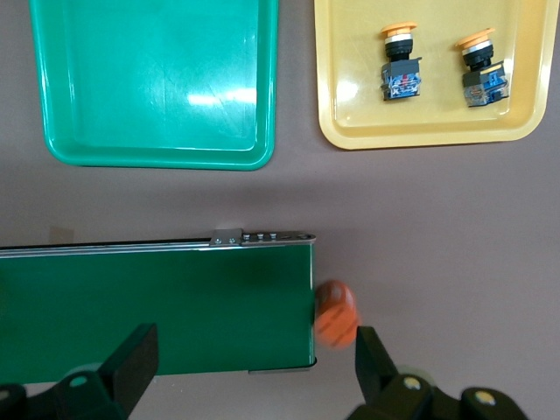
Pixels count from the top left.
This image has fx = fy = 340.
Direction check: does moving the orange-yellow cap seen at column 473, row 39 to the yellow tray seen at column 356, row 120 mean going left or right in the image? left
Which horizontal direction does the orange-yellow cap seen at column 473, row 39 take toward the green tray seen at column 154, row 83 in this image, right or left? left
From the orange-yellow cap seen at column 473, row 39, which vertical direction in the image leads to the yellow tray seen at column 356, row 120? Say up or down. down
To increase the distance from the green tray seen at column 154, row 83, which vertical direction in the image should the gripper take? down
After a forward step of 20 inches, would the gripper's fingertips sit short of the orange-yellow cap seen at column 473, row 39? No.
